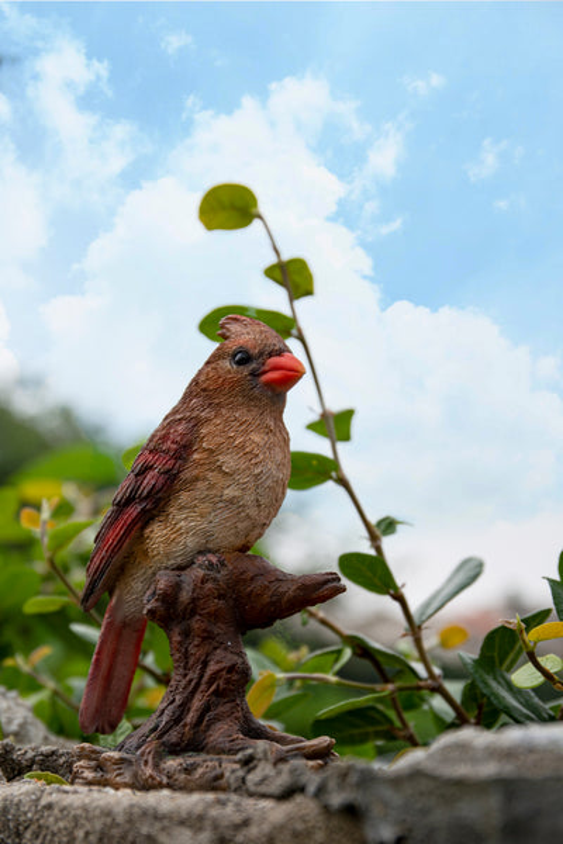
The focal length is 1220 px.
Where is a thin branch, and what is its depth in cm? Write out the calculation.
Pixel: (366, 521)
Edge pixels: (261, 217), (459, 719)
Size in pixels = sqrt((459 - 261)**2 + (719 - 217)**2) = 540 px
Actual size ~ 19.8 cm
Distance = focal length * actual size / size in pixels = 1220 * 19.8 / 540 = 44.7 cm
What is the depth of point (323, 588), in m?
0.382
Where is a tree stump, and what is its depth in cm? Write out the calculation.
Pixel: (209, 671)
Edge pixels: (147, 787), (268, 564)
Size in pixels = sqrt((268 - 147)**2 + (787 - 564)**2) = 254 px
Actual size ~ 7.9 cm
Distance = focal length * actual size / size in pixels = 1220 * 7.9 / 254 = 37.9 cm
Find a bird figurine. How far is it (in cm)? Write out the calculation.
Pixel: (189, 495)
Edge pixels: (82, 729), (276, 335)
Size in pixels = sqrt((276 - 82)**2 + (729 - 335)**2) = 439 px
Actual size ~ 14.7 cm
Distance = focal length * actual size / size in pixels = 1220 * 14.7 / 439 = 40.9 cm
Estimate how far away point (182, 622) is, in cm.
38.6
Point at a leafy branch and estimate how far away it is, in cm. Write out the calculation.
Pixel: (318, 467)
Edge pixels: (230, 184), (462, 720)
Size in pixels = sqrt((462 - 230)**2 + (720 - 184)**2) = 584 px
Actual size ~ 20.8 cm
Distance = focal length * actual size / size in pixels = 1220 * 20.8 / 584 = 43.5 cm
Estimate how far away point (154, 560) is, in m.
0.403
